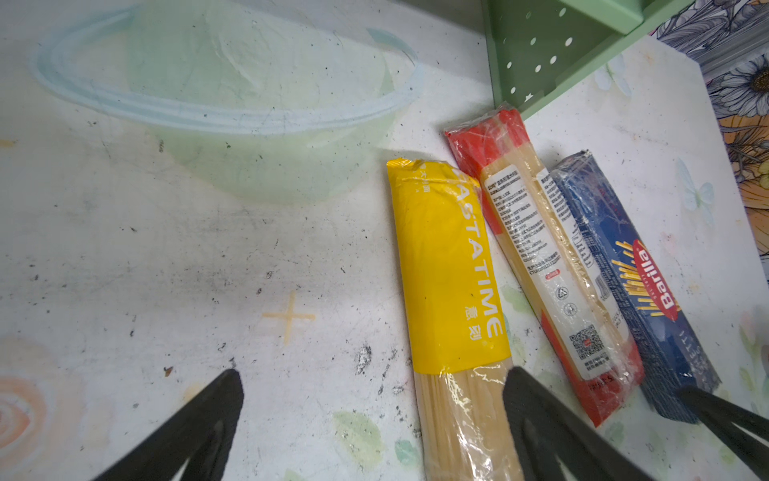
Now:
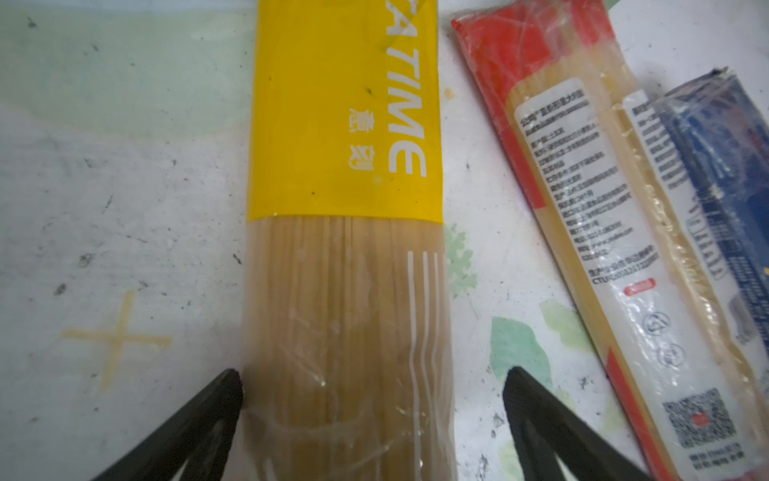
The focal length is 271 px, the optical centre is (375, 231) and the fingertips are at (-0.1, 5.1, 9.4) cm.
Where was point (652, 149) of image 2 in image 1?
[552, 200]
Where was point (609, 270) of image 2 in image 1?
[537, 266]
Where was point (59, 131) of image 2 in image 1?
[248, 205]
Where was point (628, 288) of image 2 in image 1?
[547, 275]
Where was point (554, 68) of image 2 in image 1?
[502, 159]
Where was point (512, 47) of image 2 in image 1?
[479, 148]
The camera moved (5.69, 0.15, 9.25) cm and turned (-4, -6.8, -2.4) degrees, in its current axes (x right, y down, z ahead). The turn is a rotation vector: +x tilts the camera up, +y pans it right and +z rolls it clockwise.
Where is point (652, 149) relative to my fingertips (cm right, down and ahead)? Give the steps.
Same point in image 1: (552, 200)
Lens distortion: small
Without the rotation = (552, 200) rotated by (4, 6.8, 2.4) degrees = (606, 186)
Disparity in x = 606 - 652 = -46 px
Pixels from centre = 606 - 375 = 231 px
Depth = (focal length · move right - pixels from centre · move ahead) / disparity = (271 · 5.69 - 231 · 9.25) / (-46) = (1541.99 - 2136.75) / (-46) = -594.76 / (-46) = 12.9 cm
Right of the camera ≈ 13.3 cm
Down from the camera ≈ -3.7 cm
Offset = (right, down, depth) - fingertips = (13.3, -3.7, 12.9) - (-0.1, 5.1, 9.4) = (13.4, -8.8, 3.5) cm
Between the fingers? no
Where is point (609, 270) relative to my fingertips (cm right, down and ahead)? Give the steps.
Same point in image 1: (537, 266)
Lens distortion: small
Without the rotation = (537, 266) rotated by (4, 6.8, 2.4) degrees = (581, 257)
Disparity in x = 581 - 609 = -28 px
Pixels from centre = 581 - 375 = 206 px
Depth = (focal length · move right - pixels from centre · move ahead) / disparity = (271 · 5.69 - 206 · 9.25) / (-28) = (1541.99 - 1905.5) / (-28) = -363.51 / (-28) = 13.0 cm
Right of the camera = (x - centre x) · depth / focal length = (609 - 375) · 13.0 / 271 = 11.2 cm
Down from the camera = (y - centre y) · depth / focal length = (270 - 231) · 13.0 / 271 = 1.9 cm
Offset = (right, down, depth) - fingertips = (11.2, 1.9, 13.0) - (-0.1, 5.1, 9.4) = (11.3, -3.2, 3.6) cm
Between the fingers? no
